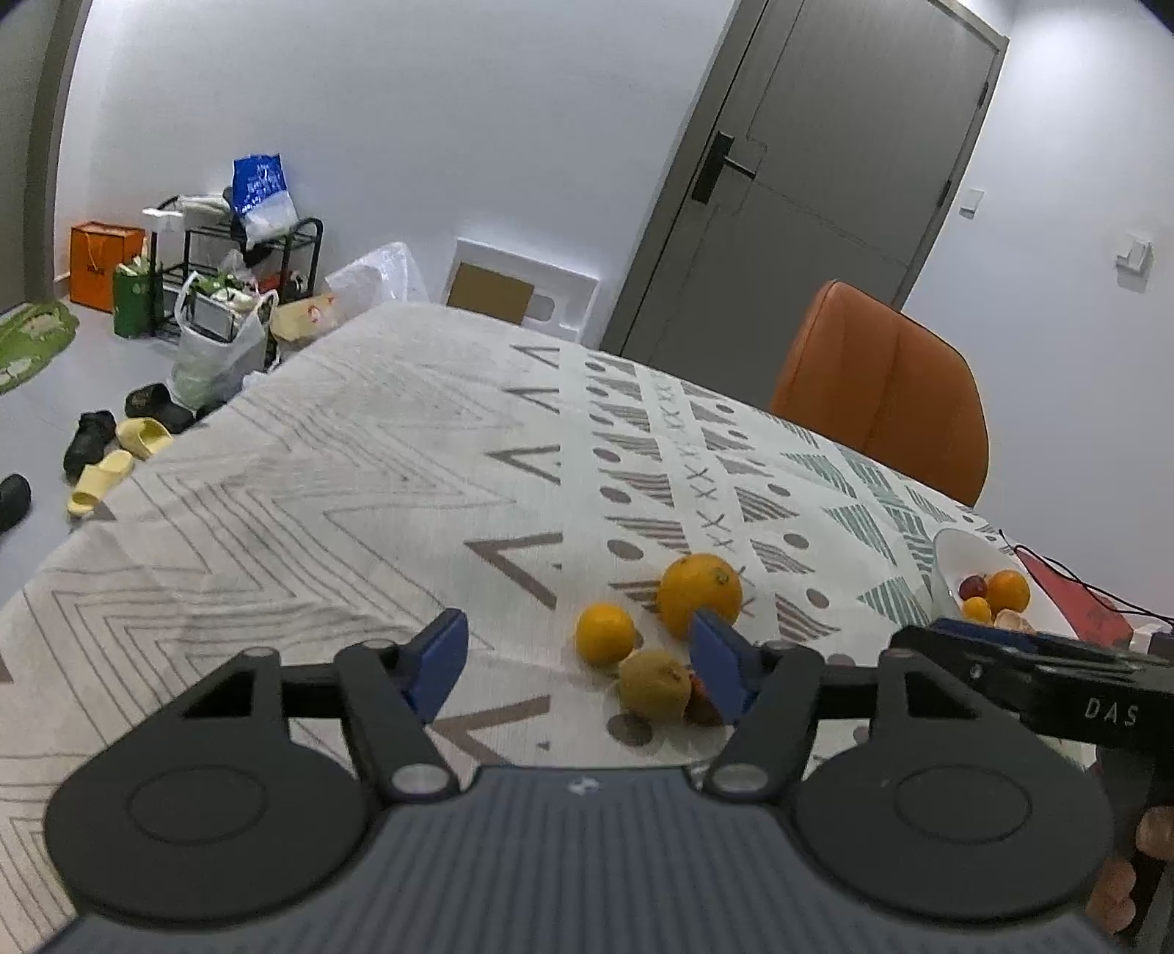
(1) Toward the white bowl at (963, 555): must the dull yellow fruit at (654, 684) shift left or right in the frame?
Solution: right
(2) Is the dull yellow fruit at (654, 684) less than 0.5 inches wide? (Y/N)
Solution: N
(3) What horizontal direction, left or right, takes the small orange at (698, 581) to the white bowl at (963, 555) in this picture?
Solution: right
